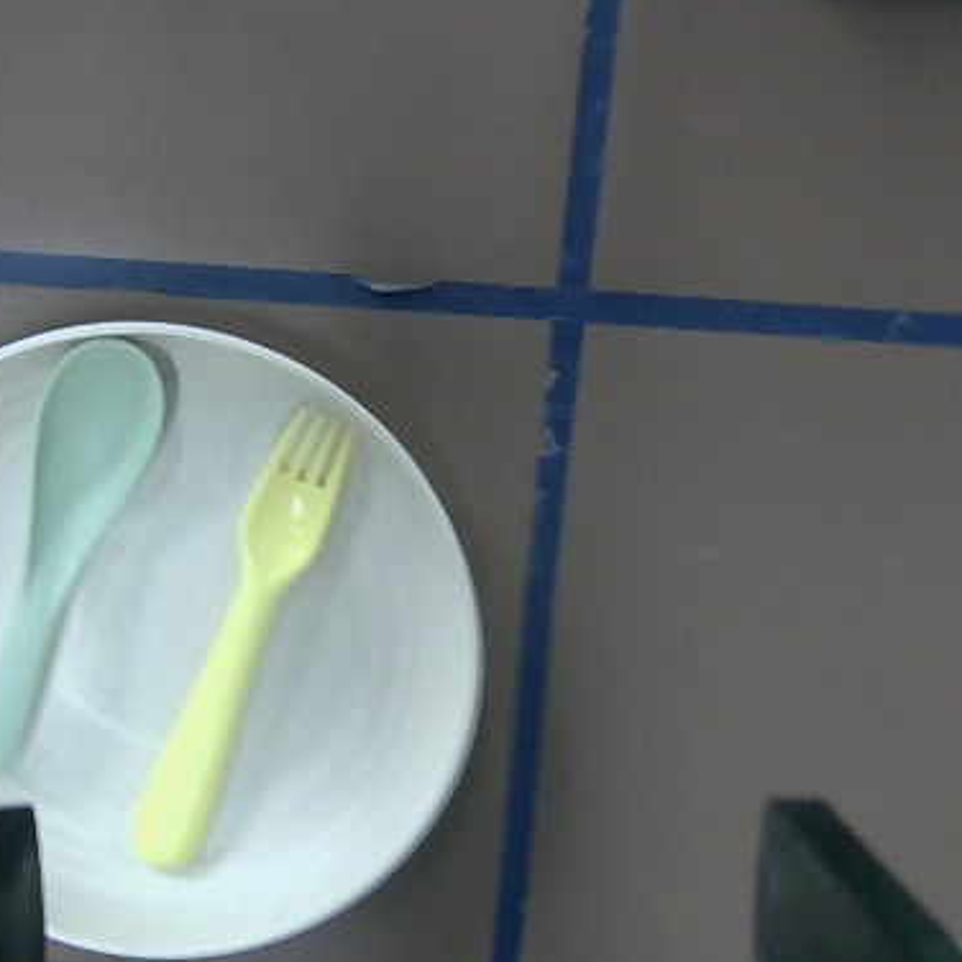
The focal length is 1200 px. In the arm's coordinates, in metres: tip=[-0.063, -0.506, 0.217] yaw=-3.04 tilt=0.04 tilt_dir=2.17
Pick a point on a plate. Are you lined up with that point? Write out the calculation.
Plate: pixel (364, 699)
Where the gripper would land: (348, 494)
Gap right in the picture: about 0.005 m
Gap up in the picture: about -0.070 m
Picture right, in the arm's axes = (cos(yaw), sin(yaw)) = (cos(-3.04), sin(-3.04)) = (-0.995, -0.101)
Picture up, in the arm's axes = (-sin(yaw), cos(yaw)) = (0.101, -0.995)
Move = gap right * picture right + gap up * picture up = 0.005 * (-0.995, -0.101) + (-0.070) * (0.101, -0.995) = (-0.012, 0.069) m
Goal = tip + move = (-0.063, -0.506) + (-0.012, 0.069) = (-0.075, -0.437) m
Length of the move = sqrt((-0.012)^2 + 0.069^2) = 0.070 m
Lined up (within 0.02 m)? 0.070 >= 0.02, so no
